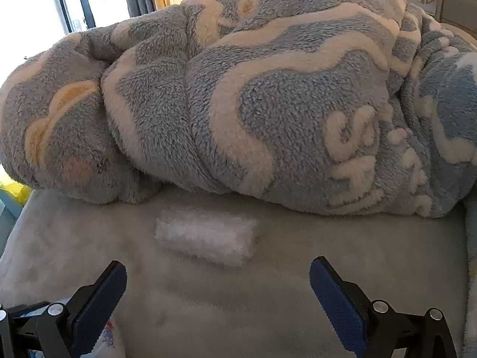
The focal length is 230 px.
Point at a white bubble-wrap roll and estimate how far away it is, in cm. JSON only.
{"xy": [204, 237], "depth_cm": 13.8}
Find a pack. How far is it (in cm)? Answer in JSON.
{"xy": [106, 352], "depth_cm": 9.4}
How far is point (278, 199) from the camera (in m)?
0.150
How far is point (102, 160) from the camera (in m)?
0.157
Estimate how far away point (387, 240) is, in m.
0.143
